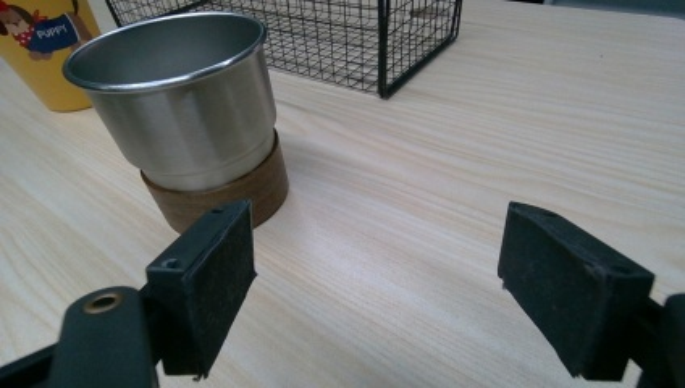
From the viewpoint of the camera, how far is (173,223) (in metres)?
0.17

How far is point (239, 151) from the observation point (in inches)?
5.84

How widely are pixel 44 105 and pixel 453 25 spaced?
37.3 centimetres

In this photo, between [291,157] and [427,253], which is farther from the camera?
[291,157]

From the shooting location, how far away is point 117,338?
0.05 m

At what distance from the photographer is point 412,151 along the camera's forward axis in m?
0.21

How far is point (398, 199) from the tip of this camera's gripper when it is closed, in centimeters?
7.5

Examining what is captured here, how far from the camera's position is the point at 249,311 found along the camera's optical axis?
14.4 centimetres

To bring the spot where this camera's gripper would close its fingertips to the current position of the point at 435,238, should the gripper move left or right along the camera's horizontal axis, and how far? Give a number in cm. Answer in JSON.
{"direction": "right", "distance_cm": 3.5}

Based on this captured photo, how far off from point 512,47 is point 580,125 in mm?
134

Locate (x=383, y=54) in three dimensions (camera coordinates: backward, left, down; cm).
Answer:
(-24.1, -2.9, -9.6)

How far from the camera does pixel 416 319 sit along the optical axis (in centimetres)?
13.6

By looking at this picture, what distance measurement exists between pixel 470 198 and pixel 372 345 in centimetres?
9.3

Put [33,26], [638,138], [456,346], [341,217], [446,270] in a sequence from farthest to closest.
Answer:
[33,26] → [638,138] → [341,217] → [446,270] → [456,346]

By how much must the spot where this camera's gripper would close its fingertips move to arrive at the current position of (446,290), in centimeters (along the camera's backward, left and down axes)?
(-3.2, -3.4, 3.3)

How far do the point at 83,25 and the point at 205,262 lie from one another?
0.953ft

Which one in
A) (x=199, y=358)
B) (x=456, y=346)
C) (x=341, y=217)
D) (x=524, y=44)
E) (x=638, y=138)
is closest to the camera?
(x=199, y=358)

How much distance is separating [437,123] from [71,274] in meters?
0.22

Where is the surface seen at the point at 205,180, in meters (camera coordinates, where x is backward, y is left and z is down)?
(-0.150, 0.058, -0.006)

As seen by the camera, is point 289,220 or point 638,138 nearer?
point 289,220

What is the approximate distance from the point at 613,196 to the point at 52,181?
319mm

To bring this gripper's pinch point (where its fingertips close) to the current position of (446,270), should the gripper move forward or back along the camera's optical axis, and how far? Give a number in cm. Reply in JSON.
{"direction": "forward", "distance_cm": 3.9}

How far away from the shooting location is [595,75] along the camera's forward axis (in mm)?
274

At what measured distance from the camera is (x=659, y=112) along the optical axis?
9.05 inches

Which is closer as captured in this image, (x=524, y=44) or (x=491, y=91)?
(x=491, y=91)

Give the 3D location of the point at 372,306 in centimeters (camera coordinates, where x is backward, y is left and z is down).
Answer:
(-14.2, -1.2, 4.5)

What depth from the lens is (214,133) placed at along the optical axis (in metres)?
0.14
